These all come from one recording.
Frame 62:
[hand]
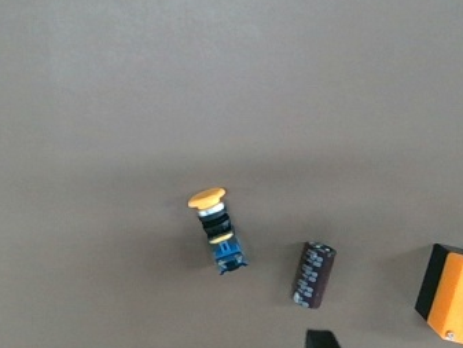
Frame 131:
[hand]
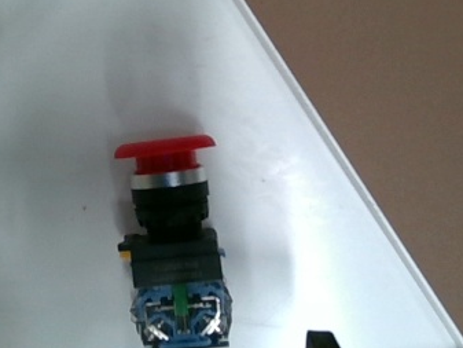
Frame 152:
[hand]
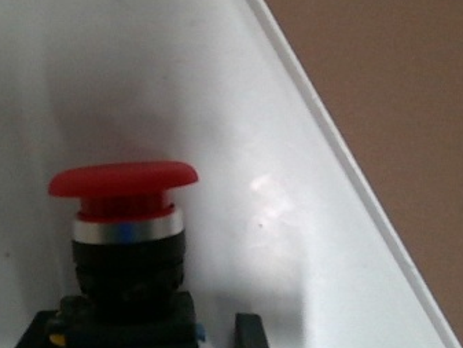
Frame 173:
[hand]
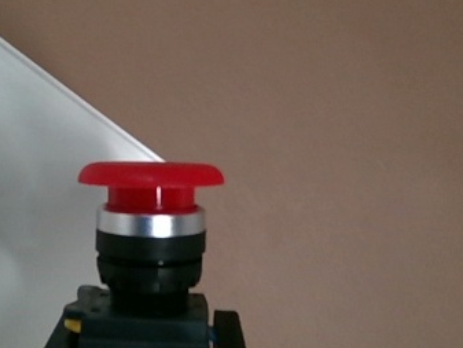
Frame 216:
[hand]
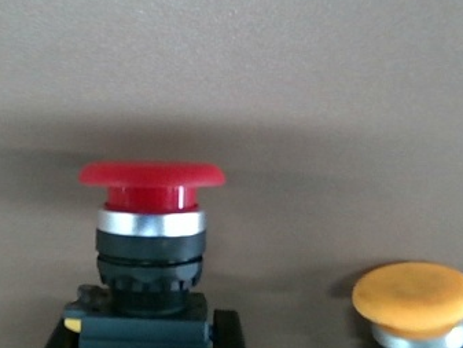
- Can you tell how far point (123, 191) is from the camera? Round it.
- Around 6 inches
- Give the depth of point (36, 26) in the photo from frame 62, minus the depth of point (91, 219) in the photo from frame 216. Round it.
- 13 inches
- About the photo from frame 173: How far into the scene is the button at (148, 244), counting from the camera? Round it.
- Around 5 inches
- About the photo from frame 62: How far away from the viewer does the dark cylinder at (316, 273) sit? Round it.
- Around 21 inches
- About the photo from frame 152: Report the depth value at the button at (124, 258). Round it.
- Around 5 inches
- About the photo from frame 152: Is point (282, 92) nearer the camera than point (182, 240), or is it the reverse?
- Point (182, 240)
